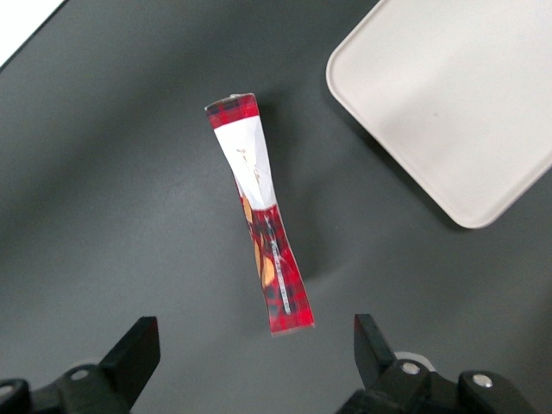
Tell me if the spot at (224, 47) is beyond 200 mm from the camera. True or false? True.
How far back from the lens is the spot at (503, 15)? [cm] 35.0 cm from the camera.
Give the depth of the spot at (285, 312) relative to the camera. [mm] Its depth is about 296 mm.
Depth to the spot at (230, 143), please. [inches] Somewhere near 10.3 in.
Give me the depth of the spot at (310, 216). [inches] Its depth is about 15.2 in.
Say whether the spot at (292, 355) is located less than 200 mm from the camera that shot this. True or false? False.
